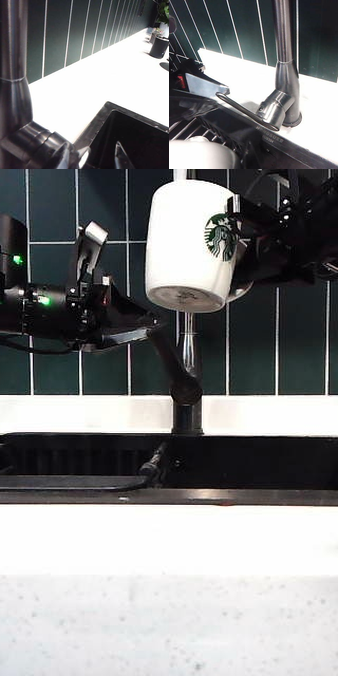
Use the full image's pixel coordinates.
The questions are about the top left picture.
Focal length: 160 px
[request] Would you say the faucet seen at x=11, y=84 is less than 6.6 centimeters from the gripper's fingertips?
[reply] no
